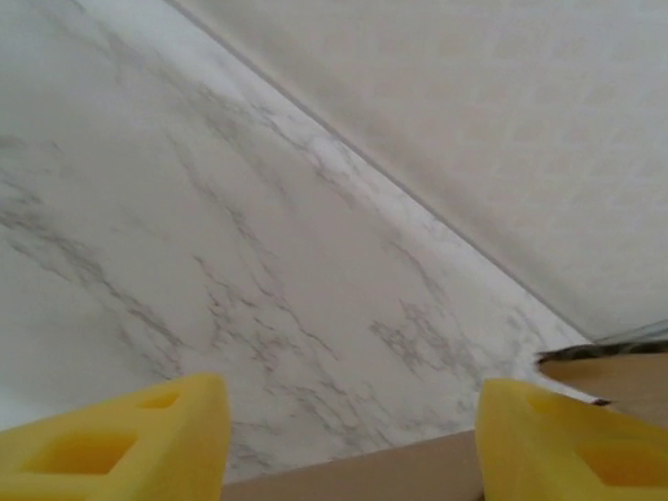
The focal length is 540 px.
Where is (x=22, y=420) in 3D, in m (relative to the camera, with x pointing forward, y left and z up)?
(0.221, 0.125, -0.068)

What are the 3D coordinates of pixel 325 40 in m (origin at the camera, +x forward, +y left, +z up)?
(0.436, 0.007, 0.172)

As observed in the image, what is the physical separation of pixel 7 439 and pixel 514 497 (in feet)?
0.224

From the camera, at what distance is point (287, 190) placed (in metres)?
0.403

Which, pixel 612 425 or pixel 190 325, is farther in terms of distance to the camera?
pixel 190 325

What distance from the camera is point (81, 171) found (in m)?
0.282

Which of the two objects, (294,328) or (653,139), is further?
(653,139)

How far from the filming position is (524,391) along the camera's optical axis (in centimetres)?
8.3

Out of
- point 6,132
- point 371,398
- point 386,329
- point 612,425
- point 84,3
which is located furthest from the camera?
point 386,329

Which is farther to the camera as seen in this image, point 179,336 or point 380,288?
point 380,288

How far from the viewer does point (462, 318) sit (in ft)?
1.726

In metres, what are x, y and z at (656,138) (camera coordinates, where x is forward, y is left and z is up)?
(0.500, -0.309, 0.107)

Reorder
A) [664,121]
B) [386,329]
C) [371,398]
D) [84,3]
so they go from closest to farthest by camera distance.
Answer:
[84,3] → [371,398] → [386,329] → [664,121]

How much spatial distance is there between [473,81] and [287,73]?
0.161 m

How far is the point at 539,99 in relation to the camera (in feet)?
1.544

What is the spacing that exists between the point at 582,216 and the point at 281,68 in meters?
0.383

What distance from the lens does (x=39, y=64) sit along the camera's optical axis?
0.287 m

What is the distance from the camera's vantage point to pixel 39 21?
297 millimetres

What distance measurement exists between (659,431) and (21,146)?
0.284 m

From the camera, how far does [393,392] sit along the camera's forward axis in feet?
1.321

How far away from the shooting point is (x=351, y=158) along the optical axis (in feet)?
1.596

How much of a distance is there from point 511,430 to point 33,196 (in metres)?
0.253

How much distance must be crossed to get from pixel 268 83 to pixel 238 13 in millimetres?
58
